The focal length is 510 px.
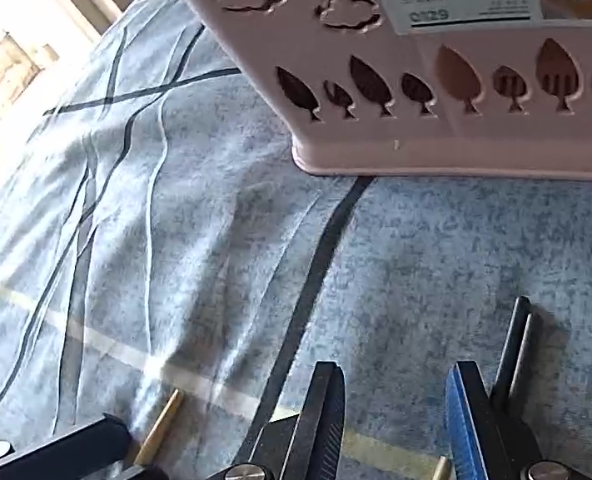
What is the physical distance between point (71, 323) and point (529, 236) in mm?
198

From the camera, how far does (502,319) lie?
124 millimetres

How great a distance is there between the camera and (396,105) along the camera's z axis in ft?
0.499

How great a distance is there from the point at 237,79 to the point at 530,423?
21.7 centimetres

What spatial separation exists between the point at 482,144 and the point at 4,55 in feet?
14.143

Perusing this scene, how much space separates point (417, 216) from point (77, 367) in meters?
0.156

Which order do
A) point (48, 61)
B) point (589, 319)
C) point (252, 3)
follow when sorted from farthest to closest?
point (48, 61)
point (252, 3)
point (589, 319)

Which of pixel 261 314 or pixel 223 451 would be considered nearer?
pixel 223 451

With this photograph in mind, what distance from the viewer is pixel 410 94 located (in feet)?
0.477

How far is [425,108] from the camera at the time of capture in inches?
5.83

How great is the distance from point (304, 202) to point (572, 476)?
0.133 metres

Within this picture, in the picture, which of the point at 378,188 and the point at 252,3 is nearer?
the point at 252,3

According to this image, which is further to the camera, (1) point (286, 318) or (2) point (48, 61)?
(2) point (48, 61)

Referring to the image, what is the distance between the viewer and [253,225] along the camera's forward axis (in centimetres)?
19.0

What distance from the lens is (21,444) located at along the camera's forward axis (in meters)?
0.198

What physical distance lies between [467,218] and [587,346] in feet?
0.176

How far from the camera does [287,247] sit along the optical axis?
17.6 cm

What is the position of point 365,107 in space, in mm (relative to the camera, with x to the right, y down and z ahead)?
(21, -42, 159)

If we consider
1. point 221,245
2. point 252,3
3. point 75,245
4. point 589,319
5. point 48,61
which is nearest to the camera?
point 589,319

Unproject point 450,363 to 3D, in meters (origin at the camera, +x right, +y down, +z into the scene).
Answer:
(0.039, 0.032, 0.125)

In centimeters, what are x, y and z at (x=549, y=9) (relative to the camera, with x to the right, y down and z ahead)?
(5.6, -5.4, 9.8)

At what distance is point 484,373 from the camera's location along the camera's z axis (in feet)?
0.392

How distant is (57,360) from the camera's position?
21.6 cm
